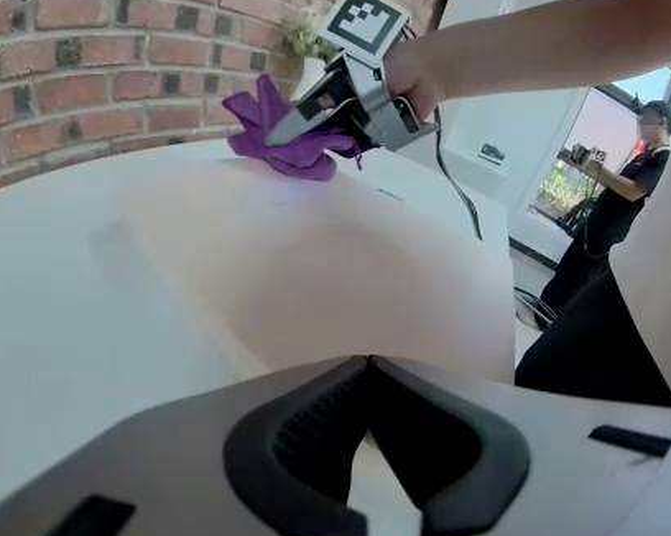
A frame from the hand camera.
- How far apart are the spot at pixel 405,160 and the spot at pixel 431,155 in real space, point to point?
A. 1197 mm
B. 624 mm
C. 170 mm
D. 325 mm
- B. 624 mm
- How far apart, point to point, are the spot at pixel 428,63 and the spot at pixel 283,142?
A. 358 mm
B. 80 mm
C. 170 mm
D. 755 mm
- C. 170 mm
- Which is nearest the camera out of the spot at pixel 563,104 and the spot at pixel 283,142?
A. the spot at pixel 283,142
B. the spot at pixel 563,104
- A. the spot at pixel 283,142
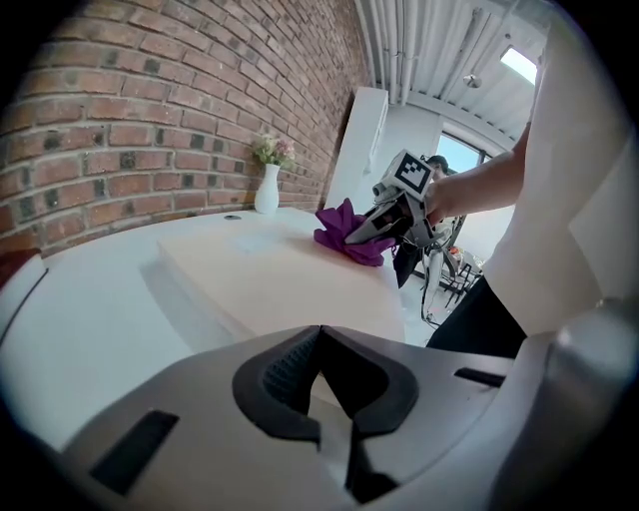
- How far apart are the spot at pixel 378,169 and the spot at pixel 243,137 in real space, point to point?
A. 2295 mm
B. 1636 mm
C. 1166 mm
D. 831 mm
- A. 2295 mm
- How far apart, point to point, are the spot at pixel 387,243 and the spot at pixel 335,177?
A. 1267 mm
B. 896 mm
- A. 1267 mm
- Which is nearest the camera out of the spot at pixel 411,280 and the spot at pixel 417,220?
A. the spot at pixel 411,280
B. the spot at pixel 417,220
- B. the spot at pixel 417,220
